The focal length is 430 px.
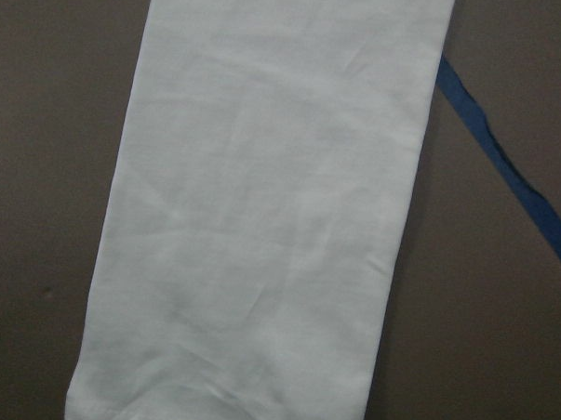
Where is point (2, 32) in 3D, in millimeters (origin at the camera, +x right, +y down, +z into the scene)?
(-128, -82, 197)

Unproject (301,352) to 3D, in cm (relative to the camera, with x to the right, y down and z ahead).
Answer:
(0.9, 5.8, 17.6)

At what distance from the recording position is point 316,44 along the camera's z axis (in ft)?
0.621

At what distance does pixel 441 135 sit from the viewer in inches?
7.24

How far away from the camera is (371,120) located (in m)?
0.185

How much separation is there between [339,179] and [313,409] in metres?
0.094

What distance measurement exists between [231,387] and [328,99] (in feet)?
0.419

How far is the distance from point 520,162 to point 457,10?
0.071 metres

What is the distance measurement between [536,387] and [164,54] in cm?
20.9

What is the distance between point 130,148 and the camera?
0.622 ft

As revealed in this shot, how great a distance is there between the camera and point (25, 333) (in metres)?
0.183

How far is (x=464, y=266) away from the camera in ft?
0.586

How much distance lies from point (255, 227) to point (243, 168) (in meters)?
0.026

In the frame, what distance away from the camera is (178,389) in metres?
0.178

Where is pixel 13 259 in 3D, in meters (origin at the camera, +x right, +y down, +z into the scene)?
(-0.116, 0.022, 0.187)

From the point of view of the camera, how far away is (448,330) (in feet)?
0.579

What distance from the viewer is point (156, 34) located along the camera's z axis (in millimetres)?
193
